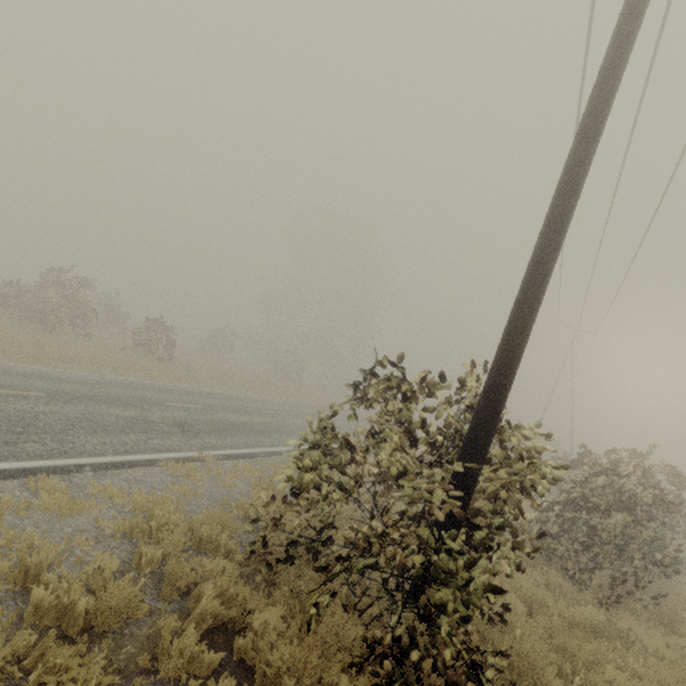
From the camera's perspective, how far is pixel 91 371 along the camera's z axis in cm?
1816

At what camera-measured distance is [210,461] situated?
11.5 m

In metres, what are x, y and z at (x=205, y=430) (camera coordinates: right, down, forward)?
(-3.77, 2.42, 13.88)

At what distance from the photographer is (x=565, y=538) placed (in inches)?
458

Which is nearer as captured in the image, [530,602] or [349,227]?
[530,602]

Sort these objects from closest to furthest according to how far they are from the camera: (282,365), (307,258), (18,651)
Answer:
(18,651), (282,365), (307,258)

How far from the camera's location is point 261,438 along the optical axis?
1548cm

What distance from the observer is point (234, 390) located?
1054 inches

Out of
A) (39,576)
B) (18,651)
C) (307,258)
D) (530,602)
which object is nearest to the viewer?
(18,651)

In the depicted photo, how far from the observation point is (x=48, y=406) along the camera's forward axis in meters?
10.9

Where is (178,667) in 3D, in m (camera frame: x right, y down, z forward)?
(-1.58, 3.11, 4.77)

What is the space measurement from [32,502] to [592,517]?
1068cm

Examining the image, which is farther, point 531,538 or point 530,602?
point 530,602

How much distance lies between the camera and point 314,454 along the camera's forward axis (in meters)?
6.27

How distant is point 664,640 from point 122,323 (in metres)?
34.0

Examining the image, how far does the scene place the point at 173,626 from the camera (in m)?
5.26

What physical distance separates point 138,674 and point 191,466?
590 centimetres

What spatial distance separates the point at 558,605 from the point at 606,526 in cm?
222

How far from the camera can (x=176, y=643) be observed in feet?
15.8

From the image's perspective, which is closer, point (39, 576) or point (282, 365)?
point (39, 576)

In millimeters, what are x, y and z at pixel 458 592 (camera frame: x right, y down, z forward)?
(1025, 2228, 4505)
